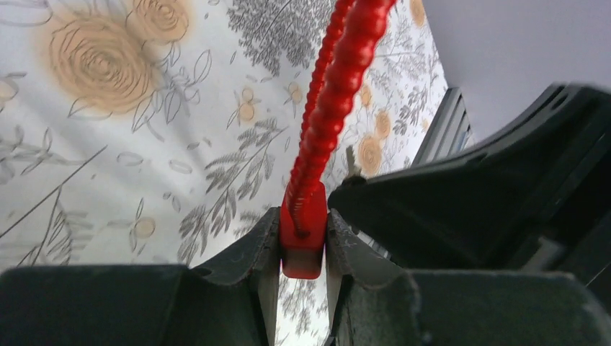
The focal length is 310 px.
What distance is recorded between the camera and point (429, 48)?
405 millimetres

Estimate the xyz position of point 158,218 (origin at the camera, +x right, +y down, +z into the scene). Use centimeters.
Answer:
(-7.4, 2.1, 15.5)

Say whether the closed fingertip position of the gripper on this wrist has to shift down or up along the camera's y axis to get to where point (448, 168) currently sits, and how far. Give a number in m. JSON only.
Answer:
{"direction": "up", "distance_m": 0.022}

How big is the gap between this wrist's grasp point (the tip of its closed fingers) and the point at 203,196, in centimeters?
6.0

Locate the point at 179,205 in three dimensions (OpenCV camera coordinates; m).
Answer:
(-0.067, 0.015, 0.162)

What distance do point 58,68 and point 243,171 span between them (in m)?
0.100

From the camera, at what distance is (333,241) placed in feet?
0.335

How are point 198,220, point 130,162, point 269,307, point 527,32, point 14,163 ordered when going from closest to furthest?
point 269,307
point 14,163
point 130,162
point 198,220
point 527,32

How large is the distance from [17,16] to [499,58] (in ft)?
1.619

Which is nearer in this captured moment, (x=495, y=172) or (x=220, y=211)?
(x=495, y=172)

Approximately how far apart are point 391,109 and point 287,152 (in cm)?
16.0

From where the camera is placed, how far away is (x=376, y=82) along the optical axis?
30.6cm

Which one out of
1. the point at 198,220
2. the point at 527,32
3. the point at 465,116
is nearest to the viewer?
the point at 198,220

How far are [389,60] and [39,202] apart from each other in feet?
1.021

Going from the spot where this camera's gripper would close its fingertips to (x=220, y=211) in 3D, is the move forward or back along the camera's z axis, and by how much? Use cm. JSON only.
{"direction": "forward", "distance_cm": 3.1}

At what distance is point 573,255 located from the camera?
0.344ft

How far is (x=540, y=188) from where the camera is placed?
11.3 centimetres

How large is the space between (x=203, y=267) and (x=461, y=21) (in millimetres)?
468

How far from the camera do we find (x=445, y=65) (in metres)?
0.456

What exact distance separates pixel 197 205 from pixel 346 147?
142 millimetres

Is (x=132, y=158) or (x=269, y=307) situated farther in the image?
(x=132, y=158)

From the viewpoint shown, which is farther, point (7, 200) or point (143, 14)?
point (143, 14)

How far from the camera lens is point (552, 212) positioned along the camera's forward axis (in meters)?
0.112

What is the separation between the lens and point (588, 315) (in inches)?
1.22

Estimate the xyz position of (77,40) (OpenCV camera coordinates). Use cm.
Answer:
(-9.9, -5.9, 13.2)

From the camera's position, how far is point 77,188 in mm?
131

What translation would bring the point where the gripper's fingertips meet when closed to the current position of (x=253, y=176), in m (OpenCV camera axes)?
(-0.032, -0.019, 0.048)
